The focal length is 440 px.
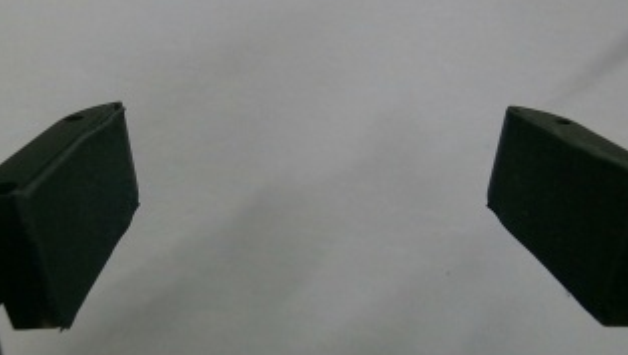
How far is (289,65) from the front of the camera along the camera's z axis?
0.526ft

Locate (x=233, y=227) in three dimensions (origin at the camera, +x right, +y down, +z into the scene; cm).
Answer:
(-2.5, 1.6, 13.4)

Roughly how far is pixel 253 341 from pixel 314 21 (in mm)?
119

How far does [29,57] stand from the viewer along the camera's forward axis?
150mm

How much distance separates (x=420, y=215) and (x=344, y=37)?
75 mm

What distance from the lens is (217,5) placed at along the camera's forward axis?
168mm

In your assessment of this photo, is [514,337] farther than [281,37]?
No

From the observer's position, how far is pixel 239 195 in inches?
5.45

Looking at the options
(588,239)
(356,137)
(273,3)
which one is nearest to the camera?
(588,239)

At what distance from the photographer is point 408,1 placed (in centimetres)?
17.8

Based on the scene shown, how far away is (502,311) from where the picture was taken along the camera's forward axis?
0.436 feet

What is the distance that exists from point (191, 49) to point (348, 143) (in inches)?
2.69

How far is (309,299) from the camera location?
0.128 m

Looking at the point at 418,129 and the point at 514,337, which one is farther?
the point at 418,129

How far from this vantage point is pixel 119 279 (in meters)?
0.124

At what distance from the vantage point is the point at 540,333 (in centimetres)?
13.2

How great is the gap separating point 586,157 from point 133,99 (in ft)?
0.437

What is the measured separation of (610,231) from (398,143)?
8.4cm

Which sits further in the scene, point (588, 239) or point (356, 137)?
point (356, 137)

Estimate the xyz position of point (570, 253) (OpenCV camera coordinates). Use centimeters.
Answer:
(4.6, 1.4, 8.0)

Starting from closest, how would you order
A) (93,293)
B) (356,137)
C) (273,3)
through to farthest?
(93,293), (356,137), (273,3)

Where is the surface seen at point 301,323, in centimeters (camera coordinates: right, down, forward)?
(-0.4, 4.2, 12.5)
